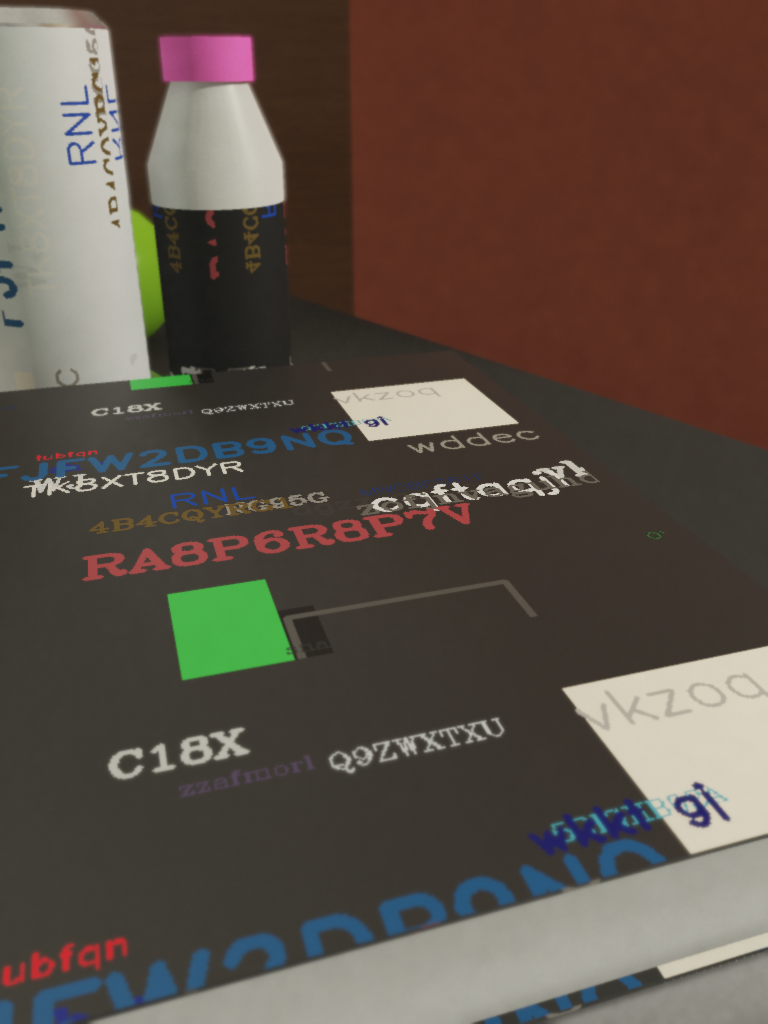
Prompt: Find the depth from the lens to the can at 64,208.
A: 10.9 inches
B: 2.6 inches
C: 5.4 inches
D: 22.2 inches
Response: A: 10.9 inches

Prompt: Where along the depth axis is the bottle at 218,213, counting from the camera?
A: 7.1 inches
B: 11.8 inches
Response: B: 11.8 inches

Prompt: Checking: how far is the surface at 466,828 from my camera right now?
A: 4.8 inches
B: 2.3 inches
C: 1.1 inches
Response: A: 4.8 inches

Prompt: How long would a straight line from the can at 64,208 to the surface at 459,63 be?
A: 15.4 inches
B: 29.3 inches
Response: A: 15.4 inches

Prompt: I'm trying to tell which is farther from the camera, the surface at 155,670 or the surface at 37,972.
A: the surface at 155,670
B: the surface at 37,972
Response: A: the surface at 155,670

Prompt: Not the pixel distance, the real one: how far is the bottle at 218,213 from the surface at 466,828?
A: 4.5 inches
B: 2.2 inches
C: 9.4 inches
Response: C: 9.4 inches

